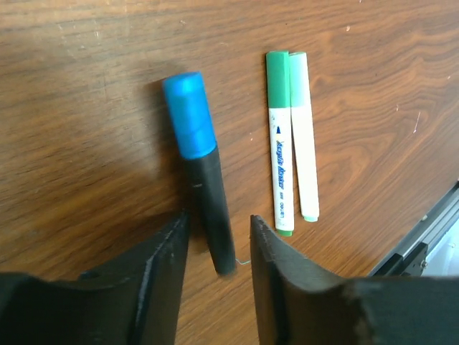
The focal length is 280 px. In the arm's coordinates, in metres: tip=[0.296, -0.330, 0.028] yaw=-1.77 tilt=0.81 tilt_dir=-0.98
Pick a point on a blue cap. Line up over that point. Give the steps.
Blue cap: at (183, 89)
Spot straight below the gripper: (204, 212)
Gap right in the image ≈ -0.024 m
Gap up in the image ≈ 0.067 m
Image right, in the arm's axes = (cos(yaw), sin(yaw)) = (cos(-1.77), sin(-1.77)) = (-0.198, -0.980)
Image up, in the arm's axes = (-sin(yaw), cos(yaw)) = (0.980, -0.198)
Move = gap right × image right + gap up × image up = -0.024 × (-0.198, -0.980) + 0.067 × (0.980, -0.198) = (0.070, 0.010) m
Target = tip + move = (0.296, -0.330) + (0.070, 0.010) = (0.366, -0.320) m
Distance to move = √(0.070² + 0.010²) = 0.071 m
Lined up to begin with (within 0.02 m)? 0.071 ≥ 0.02, so no
